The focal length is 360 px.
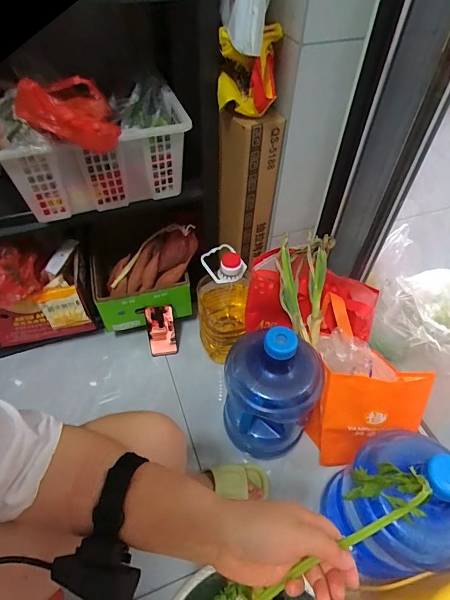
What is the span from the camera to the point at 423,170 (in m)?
1.499

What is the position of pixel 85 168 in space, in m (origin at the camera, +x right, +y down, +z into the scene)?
(-0.263, -0.249, 0.683)

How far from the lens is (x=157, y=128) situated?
0.663 m

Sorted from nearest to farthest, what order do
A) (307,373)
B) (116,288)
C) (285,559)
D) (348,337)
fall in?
(285,559) → (307,373) → (348,337) → (116,288)

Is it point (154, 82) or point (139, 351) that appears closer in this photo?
point (154, 82)

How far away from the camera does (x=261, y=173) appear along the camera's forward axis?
769mm

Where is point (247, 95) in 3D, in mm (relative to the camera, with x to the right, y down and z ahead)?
(41, -369, 653)

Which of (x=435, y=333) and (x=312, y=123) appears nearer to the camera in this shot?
(x=312, y=123)

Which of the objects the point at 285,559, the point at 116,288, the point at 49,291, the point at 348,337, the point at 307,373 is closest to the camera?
the point at 285,559

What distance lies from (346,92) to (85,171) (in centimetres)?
52.3

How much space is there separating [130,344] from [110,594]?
2.680ft

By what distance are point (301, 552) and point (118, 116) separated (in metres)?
0.750

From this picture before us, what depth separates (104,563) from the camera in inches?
12.02

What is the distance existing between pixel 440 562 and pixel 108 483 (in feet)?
1.736

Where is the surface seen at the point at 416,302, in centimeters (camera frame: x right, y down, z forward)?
(60.6, 0.7, 114.0)

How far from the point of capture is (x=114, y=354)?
1.093m

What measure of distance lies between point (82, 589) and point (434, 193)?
1.790 meters

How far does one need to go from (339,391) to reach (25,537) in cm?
56.5

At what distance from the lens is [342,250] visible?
95.8cm

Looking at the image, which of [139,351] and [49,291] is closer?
[49,291]

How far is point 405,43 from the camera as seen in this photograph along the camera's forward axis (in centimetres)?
62.3

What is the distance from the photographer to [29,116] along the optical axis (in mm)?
496

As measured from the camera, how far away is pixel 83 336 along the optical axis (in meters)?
1.097
